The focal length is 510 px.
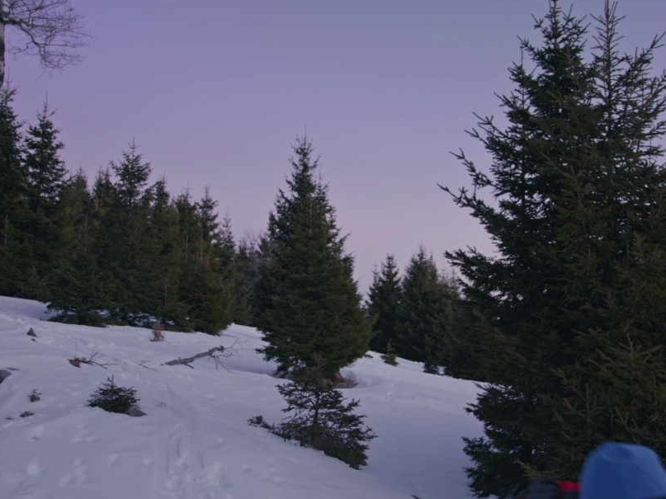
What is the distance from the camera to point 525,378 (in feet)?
22.8

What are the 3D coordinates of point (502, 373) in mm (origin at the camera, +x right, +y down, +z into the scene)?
(2670, 1954, 7667)

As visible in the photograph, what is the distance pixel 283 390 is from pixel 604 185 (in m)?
6.19

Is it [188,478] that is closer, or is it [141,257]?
[188,478]

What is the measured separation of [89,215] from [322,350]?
103 feet

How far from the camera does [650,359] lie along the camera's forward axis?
5.92m

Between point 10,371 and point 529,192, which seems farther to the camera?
point 10,371

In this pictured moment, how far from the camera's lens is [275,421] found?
10992mm

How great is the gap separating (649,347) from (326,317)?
9.00 metres

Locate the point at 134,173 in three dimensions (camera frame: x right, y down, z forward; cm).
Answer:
(-1346, -523, 3763)

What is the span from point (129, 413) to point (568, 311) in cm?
720

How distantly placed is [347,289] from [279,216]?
33.9ft

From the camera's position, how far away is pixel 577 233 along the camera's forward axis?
22.0ft

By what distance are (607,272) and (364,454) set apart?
517 cm

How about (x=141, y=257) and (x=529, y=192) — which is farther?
(x=141, y=257)

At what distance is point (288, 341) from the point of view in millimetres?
14186

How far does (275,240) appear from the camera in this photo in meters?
23.7

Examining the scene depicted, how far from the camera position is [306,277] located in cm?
1409

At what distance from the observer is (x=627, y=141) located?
23.2ft

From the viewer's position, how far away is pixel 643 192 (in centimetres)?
671

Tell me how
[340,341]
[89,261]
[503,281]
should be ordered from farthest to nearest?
1. [89,261]
2. [340,341]
3. [503,281]

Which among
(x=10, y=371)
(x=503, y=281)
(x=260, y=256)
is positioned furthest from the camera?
(x=260, y=256)

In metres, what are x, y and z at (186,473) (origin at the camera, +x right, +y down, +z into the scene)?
(-1.84, 2.90, 6.83)
